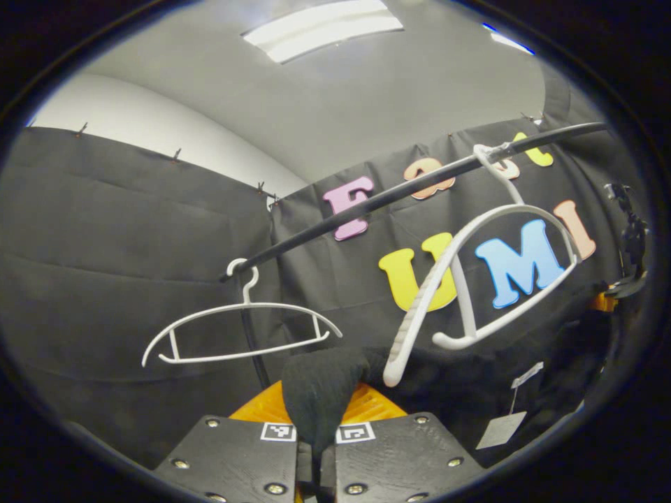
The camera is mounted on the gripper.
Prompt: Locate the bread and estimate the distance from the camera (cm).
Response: I can't see the bread here.

